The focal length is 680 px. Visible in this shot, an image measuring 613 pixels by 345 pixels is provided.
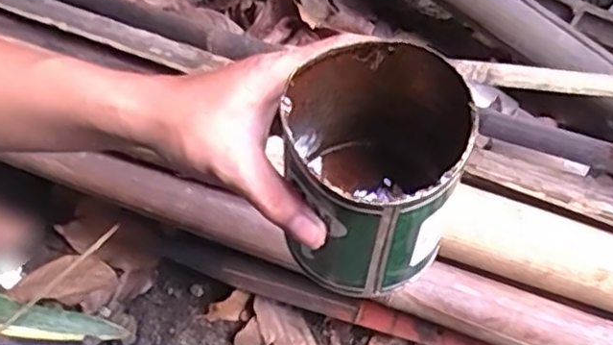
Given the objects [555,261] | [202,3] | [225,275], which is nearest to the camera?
[555,261]

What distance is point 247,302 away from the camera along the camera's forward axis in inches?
29.02

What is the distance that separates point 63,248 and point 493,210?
1.594 feet

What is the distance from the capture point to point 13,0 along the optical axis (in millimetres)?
685

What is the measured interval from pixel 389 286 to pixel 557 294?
0.29 metres

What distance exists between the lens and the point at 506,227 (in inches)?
23.93

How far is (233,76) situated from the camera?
1.244 feet

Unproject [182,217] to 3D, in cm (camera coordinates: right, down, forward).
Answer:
(-11.8, 4.3, 65.0)

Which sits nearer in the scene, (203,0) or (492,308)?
(492,308)

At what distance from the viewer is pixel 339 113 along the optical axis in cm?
41.8

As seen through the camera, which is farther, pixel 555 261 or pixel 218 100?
pixel 555 261

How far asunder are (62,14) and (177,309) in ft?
1.09

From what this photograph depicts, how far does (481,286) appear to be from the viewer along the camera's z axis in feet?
2.04

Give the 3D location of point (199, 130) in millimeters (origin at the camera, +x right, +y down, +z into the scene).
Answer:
(-58, -23, 369)

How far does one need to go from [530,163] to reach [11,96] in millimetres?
468

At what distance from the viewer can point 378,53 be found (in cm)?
37.8

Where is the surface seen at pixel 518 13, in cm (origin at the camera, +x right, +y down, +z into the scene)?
(22.9, -17.1, 72.7)

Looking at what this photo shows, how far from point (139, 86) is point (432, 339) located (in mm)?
420

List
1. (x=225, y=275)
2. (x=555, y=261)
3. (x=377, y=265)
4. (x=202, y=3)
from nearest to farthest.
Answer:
(x=377, y=265) → (x=555, y=261) → (x=225, y=275) → (x=202, y=3)

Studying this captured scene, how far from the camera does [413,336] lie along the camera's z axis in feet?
2.23

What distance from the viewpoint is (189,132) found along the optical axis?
37.0 centimetres

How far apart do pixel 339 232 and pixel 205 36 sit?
0.37 metres

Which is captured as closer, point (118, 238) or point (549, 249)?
point (549, 249)
